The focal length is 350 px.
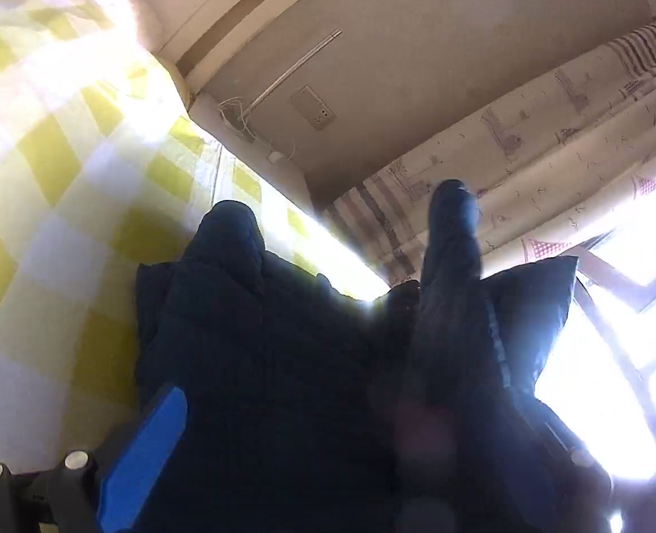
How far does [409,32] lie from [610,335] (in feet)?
4.056

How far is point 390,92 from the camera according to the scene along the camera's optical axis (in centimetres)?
116.6

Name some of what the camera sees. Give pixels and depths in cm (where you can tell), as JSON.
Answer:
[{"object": "patterned curtain", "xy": [586, 131], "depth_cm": 81.1}, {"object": "backlit jacket", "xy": [263, 369]}]

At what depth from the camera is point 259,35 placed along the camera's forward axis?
0.948 m

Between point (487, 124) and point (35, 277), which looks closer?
point (35, 277)

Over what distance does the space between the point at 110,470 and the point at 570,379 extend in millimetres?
1229

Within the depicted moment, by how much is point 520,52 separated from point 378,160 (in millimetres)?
779

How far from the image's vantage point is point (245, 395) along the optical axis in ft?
0.610

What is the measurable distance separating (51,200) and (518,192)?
1.010 meters

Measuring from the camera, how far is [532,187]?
33.18 inches

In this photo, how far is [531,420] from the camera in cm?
7.8

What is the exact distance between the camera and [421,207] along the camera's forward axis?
1120 millimetres

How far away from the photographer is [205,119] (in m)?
0.893

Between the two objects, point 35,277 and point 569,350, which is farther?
point 569,350

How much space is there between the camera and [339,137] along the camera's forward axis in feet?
4.150

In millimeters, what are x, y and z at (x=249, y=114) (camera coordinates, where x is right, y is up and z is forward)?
(-274, 539, 1133)

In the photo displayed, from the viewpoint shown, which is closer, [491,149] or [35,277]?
[35,277]

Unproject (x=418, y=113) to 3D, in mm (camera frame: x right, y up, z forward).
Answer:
(348, 596, 1237)
